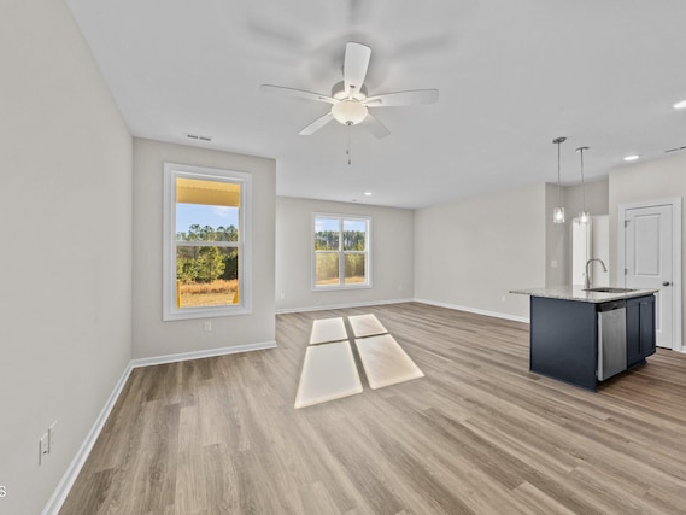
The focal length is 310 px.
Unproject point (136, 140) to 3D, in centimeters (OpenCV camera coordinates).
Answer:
(-243, -138, 373)

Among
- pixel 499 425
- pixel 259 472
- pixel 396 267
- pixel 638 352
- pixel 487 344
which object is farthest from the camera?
pixel 396 267

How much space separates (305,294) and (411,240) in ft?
11.7

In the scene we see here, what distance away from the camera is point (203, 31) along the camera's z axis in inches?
77.8

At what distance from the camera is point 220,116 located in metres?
3.12

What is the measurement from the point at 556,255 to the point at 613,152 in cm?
225

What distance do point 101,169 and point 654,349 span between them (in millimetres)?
6200

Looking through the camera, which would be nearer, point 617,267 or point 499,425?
point 499,425

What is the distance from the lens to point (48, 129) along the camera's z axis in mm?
1587

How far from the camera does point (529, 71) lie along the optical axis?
7.58ft

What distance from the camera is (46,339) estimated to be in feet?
5.16

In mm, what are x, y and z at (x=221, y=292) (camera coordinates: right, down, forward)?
(-1637, 472, 4230)

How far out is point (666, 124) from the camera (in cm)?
318

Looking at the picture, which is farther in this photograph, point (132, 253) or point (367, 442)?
point (132, 253)

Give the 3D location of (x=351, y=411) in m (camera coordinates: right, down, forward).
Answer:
(0.08, 1.31, 2.62)

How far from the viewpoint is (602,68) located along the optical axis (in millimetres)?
2250

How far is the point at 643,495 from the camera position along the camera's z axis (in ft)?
5.40

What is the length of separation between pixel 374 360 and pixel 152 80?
11.8ft

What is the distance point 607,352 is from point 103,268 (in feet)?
15.3

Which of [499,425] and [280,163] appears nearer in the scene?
[499,425]

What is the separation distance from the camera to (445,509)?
1572mm

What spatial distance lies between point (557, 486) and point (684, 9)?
111 inches

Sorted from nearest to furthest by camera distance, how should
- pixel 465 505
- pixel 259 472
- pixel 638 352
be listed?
pixel 465 505
pixel 259 472
pixel 638 352
